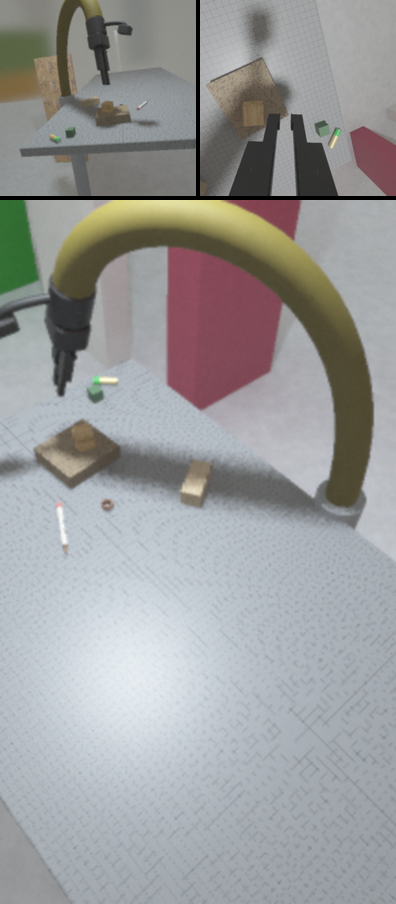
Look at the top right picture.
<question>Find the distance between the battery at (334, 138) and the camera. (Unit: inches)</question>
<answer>13.8 in</answer>
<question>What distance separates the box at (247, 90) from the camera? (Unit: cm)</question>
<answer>24.0 cm</answer>
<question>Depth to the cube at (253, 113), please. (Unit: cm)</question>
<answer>22.1 cm</answer>
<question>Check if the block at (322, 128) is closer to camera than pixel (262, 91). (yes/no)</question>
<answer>No</answer>
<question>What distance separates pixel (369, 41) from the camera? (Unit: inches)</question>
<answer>55.1 in</answer>
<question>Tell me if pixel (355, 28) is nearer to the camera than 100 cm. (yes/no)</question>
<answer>No</answer>
